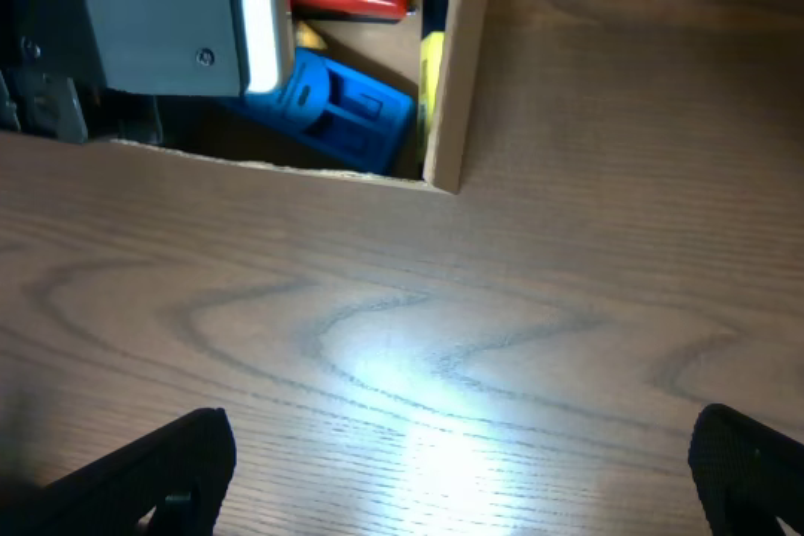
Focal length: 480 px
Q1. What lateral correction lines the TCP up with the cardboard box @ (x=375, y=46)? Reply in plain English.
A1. 54 millimeters to the left to line up with the cardboard box @ (x=375, y=46).

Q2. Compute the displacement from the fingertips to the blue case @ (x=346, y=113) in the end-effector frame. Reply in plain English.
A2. 69 millimeters to the left, 34 millimeters up and 227 millimeters forward from the fingertips.

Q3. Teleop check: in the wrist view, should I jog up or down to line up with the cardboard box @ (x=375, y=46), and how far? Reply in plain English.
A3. Looks like 71 millimeters up.

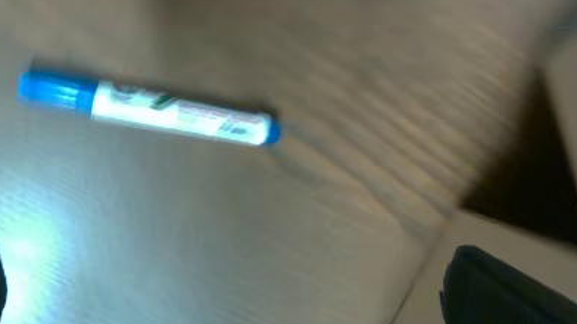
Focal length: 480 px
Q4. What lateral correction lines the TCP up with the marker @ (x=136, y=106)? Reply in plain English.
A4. 44 millimeters to the left to line up with the marker @ (x=136, y=106).

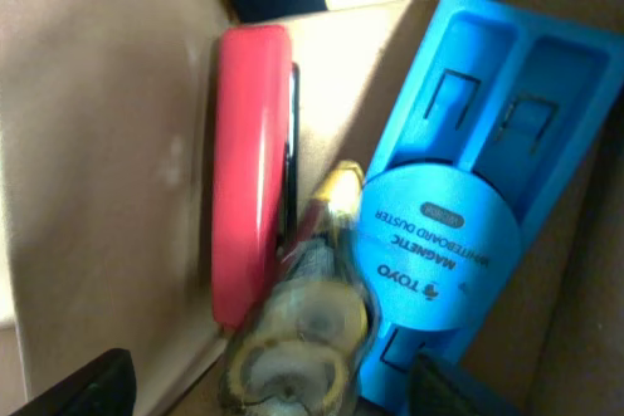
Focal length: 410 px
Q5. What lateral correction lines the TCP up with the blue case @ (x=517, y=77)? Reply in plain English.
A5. 72 millimeters to the right to line up with the blue case @ (x=517, y=77).

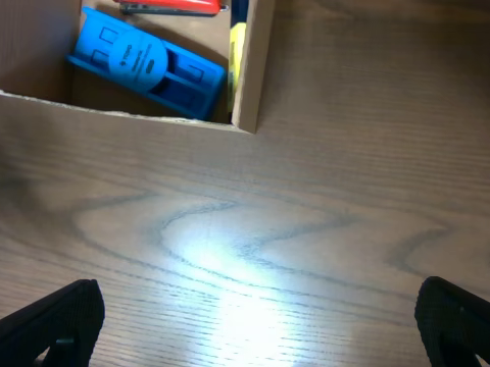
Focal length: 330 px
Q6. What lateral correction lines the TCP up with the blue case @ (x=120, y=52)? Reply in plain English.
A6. 121 millimeters to the left to line up with the blue case @ (x=120, y=52).

